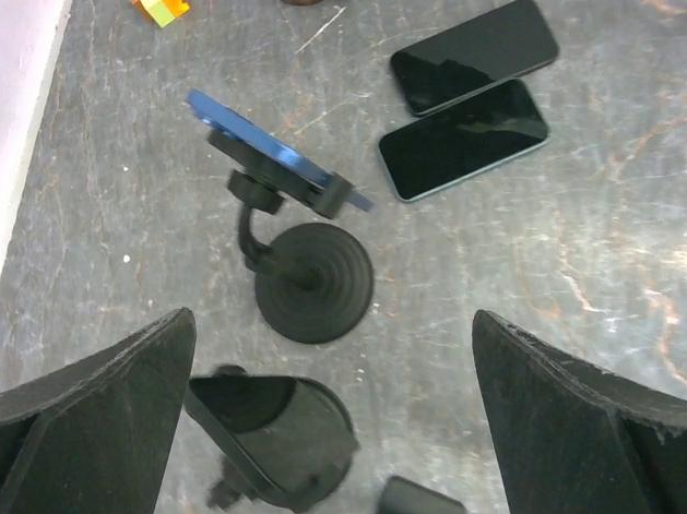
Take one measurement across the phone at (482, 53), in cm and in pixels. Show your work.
Real span ≈ 14.6 cm
Opposite edges: (400, 88), (547, 26)
Span in pixels = √((547 − 400)² + (88 − 26)²) = 160 px
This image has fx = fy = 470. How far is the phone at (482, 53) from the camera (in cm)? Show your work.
Depth = focal length × real span / span in pixels = 470 × 14.6 / 160 = 42.9 cm
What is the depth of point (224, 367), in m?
0.448
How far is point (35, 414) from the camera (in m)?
0.073
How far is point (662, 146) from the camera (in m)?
0.405
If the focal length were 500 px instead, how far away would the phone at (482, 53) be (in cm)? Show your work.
Depth = focal length × real span / span in pixels = 500 × 14.6 / 160 = 45.6 cm
